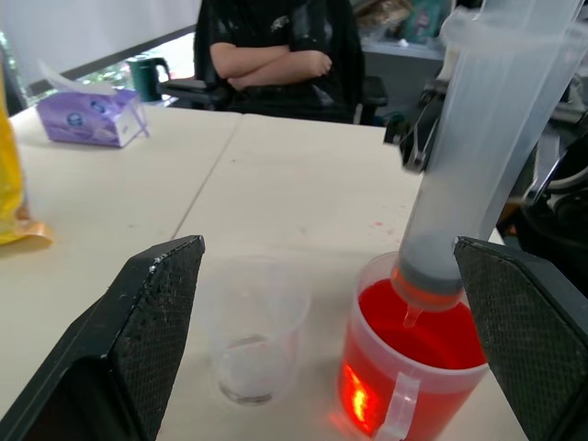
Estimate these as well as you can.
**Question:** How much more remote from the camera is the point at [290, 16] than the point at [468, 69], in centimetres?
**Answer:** Just about 84.9 centimeters.

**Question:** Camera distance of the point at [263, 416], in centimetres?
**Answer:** Maybe 24.7 centimeters.

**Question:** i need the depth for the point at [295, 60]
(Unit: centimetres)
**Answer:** Somewhere near 100.9 centimeters.

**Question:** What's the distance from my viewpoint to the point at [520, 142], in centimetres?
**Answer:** About 14.8 centimeters from the camera.

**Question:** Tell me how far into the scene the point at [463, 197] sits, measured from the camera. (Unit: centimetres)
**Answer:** The camera is 16.4 centimeters from the point at [463, 197].

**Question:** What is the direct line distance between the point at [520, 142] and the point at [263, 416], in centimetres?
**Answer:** Looks like 22.6 centimeters.

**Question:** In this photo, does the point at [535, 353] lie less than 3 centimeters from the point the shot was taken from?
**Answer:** No.

